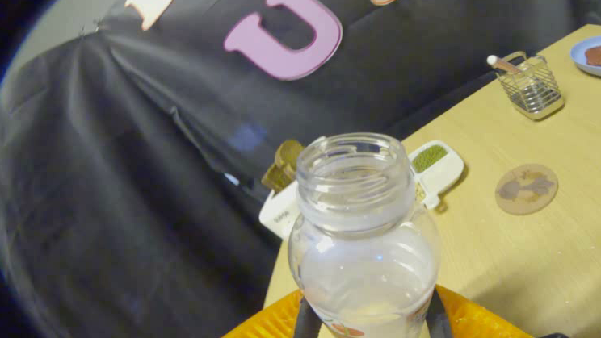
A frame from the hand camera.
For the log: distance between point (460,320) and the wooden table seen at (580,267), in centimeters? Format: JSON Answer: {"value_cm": 17.9}
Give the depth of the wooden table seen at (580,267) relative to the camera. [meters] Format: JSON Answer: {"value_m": 0.117}
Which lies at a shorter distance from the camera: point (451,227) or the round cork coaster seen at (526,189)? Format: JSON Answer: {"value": "round cork coaster seen at (526,189)"}
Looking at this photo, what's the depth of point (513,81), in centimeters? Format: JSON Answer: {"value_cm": 27.4}
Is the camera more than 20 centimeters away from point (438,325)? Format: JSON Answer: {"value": false}
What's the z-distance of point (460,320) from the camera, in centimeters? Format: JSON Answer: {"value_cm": 8.1}
